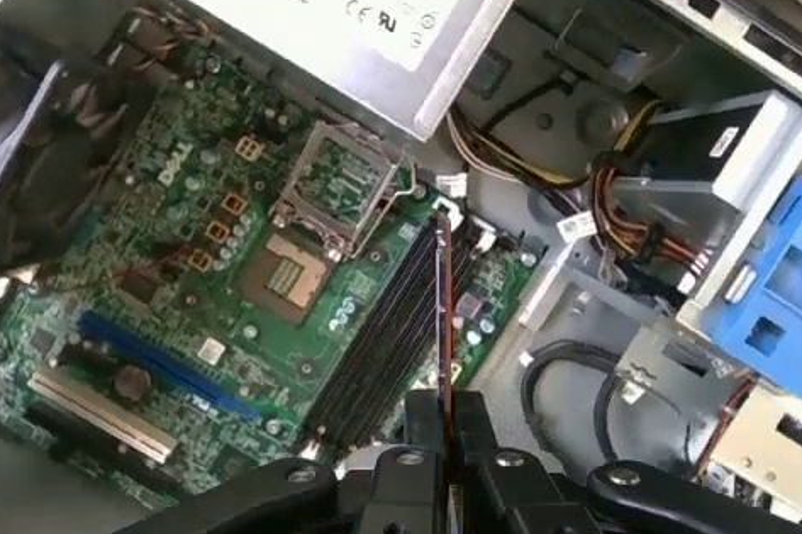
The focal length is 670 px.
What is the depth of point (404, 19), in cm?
22.4
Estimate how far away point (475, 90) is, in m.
0.38
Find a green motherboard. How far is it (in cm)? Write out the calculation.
Location: (233, 299)
Opposite edges: (92, 474), (310, 113)
Size in pixels = sqrt((310 - 92)^2 + (474 - 113)^2) = 422 px
Real size ≈ 24.2 cm
Distance = focal length * real size / size in pixels = 670 * 24.2 / 422 = 38.4 cm
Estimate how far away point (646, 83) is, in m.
0.36
